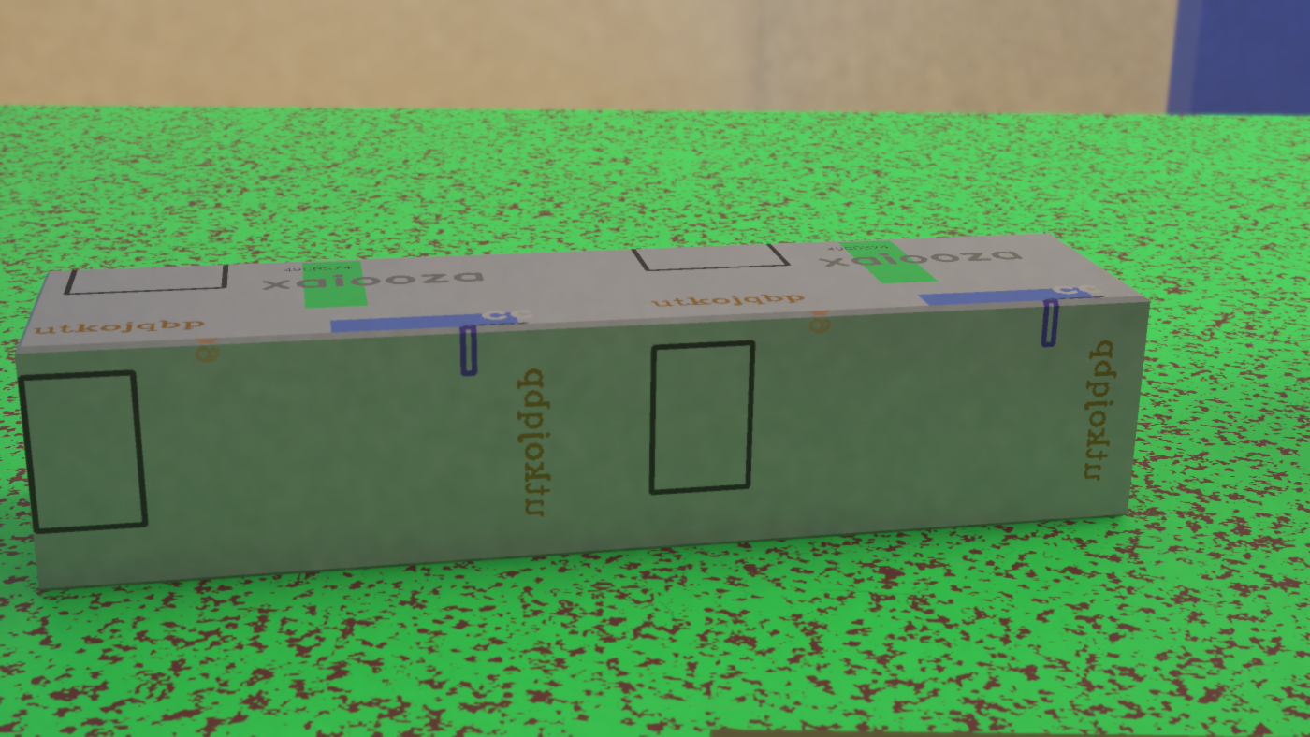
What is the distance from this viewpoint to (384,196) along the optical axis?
20.50 inches

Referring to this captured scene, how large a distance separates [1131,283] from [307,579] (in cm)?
24.0

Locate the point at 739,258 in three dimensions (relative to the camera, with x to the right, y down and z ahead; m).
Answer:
(0.015, -0.019, 0.320)

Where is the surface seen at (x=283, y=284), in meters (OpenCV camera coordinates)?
(-0.060, -0.014, 0.301)

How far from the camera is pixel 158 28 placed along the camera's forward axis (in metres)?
3.61

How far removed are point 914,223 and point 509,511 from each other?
23.7 cm

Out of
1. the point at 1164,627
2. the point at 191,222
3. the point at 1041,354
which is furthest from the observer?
the point at 191,222

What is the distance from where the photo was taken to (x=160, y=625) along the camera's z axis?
0.894ft

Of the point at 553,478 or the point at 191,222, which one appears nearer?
the point at 553,478

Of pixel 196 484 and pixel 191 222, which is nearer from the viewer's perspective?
pixel 196 484

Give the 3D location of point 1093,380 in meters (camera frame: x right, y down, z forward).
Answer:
(0.072, 0.002, 0.305)

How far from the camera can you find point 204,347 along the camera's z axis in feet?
0.90

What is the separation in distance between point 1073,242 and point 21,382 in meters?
0.30

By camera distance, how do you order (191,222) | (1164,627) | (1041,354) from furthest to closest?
(191,222)
(1041,354)
(1164,627)

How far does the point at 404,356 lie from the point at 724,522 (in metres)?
0.06

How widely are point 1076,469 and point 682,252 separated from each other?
0.08 metres

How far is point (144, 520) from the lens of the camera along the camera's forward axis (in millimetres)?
281

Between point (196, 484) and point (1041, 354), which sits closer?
point (196, 484)

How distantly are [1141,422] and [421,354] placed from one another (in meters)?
0.15

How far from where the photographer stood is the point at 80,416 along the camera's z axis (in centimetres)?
27.4

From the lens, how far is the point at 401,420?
284 millimetres

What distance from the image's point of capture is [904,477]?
0.30 m

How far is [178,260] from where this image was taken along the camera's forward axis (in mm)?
456
